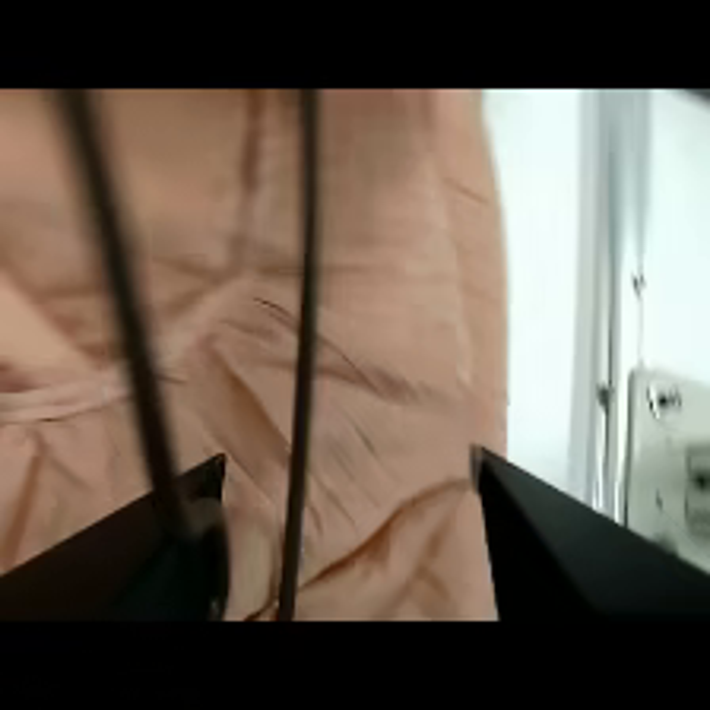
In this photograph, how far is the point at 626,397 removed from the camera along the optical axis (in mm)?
353

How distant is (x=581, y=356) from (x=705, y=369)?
0.250 feet

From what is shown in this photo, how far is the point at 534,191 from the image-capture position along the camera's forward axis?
35.9cm

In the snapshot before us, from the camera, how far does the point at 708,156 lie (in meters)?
0.421

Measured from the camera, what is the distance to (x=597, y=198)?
37.7 centimetres

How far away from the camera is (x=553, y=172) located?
0.366m

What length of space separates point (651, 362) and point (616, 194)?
0.087m

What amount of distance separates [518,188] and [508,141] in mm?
23

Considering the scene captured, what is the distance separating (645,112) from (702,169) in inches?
1.86

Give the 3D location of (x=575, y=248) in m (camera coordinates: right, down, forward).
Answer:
(0.117, -0.057, 0.364)

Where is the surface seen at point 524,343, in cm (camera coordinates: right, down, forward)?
(8.6, -1.0, 34.1)

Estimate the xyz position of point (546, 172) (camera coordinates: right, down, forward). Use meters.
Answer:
(0.103, -0.093, 0.364)

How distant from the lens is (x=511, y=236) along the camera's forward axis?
1.143ft

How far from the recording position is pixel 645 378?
1.174ft

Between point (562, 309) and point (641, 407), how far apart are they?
0.058 meters

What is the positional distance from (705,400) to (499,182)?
0.480ft

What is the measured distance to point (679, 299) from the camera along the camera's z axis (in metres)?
0.389

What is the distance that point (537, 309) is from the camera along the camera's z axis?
347 mm
